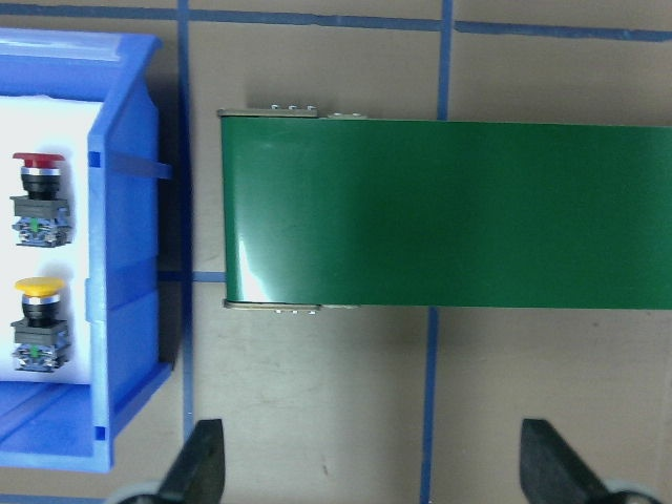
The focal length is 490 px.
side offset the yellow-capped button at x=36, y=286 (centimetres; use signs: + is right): -26.9
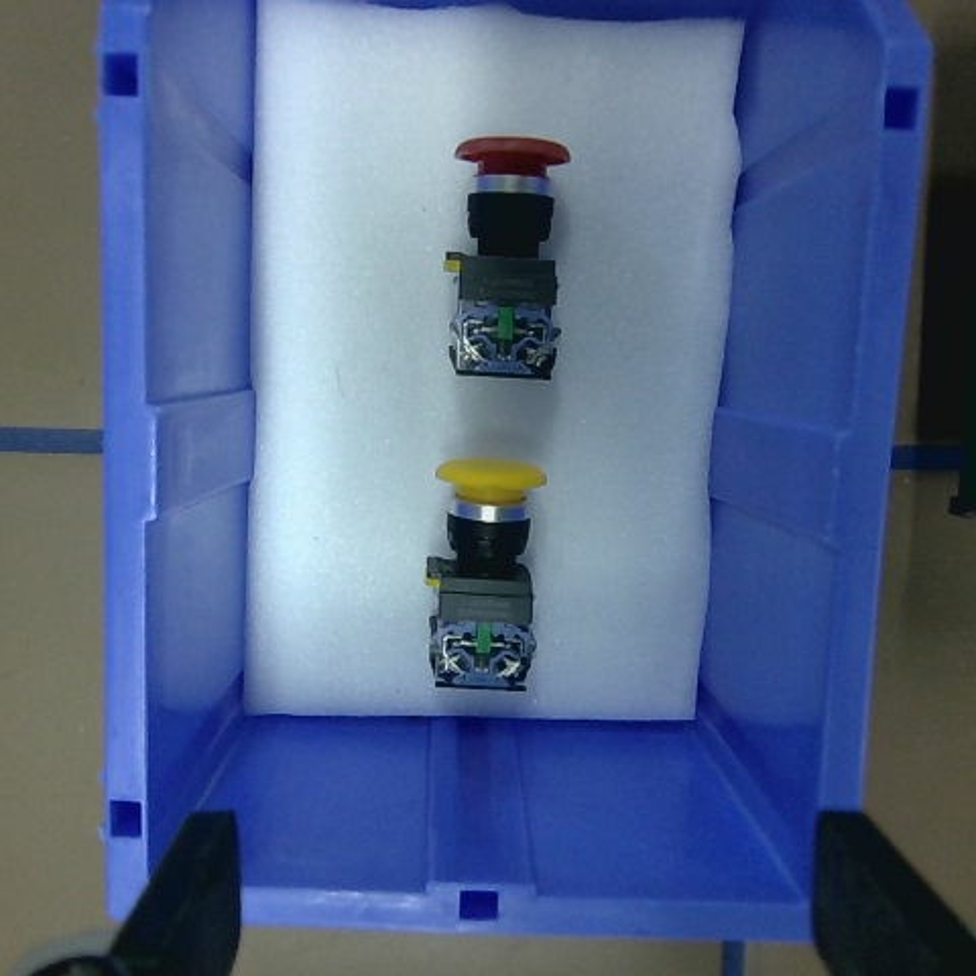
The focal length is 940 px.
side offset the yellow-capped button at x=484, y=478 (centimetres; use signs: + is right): -0.6
